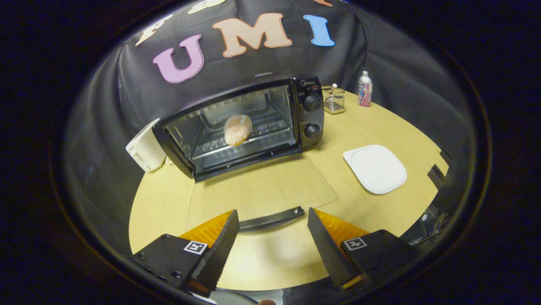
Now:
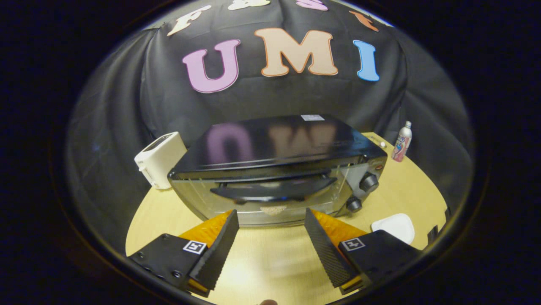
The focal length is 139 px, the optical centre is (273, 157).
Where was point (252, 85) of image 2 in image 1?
[217, 66]
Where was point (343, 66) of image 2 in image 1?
[297, 37]
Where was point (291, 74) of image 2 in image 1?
[249, 51]
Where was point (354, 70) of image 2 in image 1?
[308, 39]
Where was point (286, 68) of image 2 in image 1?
[244, 47]
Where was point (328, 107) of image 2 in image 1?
[289, 73]
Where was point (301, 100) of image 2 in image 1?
[262, 70]
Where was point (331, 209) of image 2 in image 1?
[293, 139]
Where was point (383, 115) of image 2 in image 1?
[347, 74]
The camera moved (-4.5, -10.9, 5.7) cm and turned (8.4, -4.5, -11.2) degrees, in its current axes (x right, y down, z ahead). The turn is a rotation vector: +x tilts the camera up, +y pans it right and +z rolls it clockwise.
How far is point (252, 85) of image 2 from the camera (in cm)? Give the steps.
In image 1: (217, 66)
Lens distortion: too large to triangulate
Estimated depth: about 52.0 cm
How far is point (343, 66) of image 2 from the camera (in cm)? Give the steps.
In image 1: (297, 37)
Lens distortion: too large to triangulate
Estimated depth: about 44.8 cm
